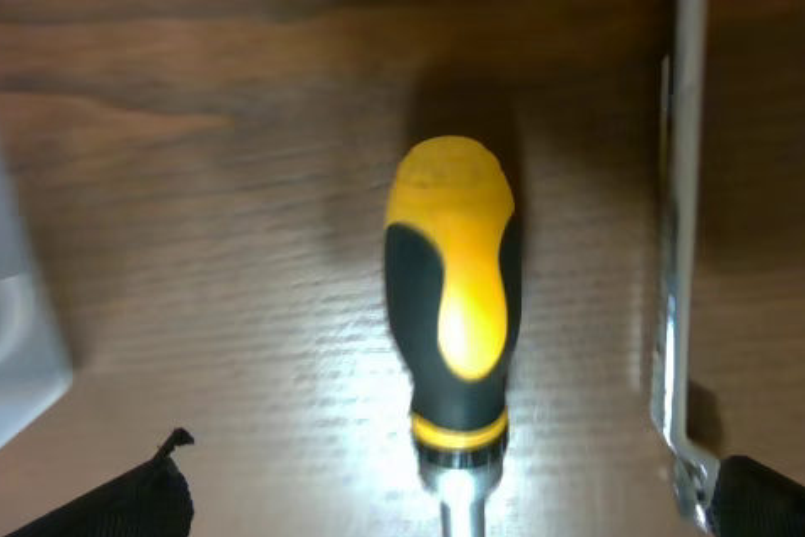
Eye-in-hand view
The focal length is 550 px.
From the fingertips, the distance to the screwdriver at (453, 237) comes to 0.048 m.
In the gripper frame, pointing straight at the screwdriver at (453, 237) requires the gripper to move up.
